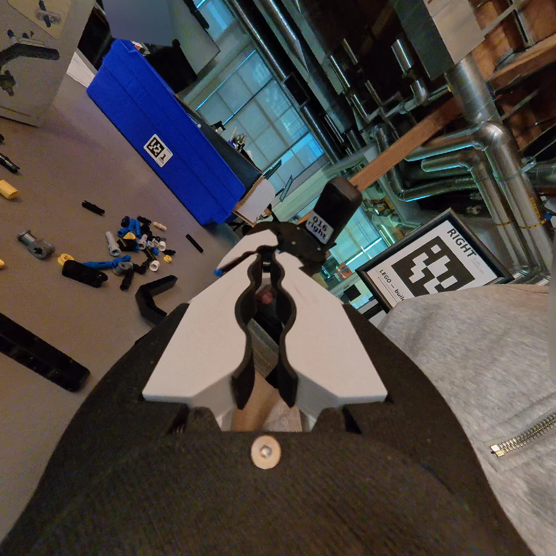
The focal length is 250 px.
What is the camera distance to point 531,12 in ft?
7.22

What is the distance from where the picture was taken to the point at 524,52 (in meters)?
2.36

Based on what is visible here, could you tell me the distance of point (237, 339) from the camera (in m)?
0.08

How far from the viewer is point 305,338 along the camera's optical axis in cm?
8.1

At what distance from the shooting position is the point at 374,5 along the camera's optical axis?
122.73 inches

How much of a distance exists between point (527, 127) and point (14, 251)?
13.191 ft

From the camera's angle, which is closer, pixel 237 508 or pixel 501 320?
pixel 237 508

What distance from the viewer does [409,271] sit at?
0.75 metres

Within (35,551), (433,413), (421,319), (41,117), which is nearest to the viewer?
(35,551)

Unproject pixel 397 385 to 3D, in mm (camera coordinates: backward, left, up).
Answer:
(-68, -31, -29)

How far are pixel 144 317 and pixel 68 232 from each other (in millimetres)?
77

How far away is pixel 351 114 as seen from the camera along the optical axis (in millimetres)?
4817

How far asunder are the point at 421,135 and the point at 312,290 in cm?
331.3

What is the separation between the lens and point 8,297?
11.2 centimetres

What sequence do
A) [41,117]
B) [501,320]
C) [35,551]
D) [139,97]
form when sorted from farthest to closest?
[139,97] → [501,320] → [41,117] → [35,551]

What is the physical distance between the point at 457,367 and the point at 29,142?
42.0 centimetres

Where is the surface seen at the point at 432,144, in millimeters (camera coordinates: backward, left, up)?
(-2698, -1594, 1375)

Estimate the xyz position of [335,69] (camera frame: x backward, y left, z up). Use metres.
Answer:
(-3.940, -0.856, 3.173)

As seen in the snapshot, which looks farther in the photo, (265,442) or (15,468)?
(15,468)

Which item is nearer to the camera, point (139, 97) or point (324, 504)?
point (324, 504)

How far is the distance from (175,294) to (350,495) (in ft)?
0.71

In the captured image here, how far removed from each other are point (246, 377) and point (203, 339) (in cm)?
1.8

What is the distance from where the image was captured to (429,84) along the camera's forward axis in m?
2.66
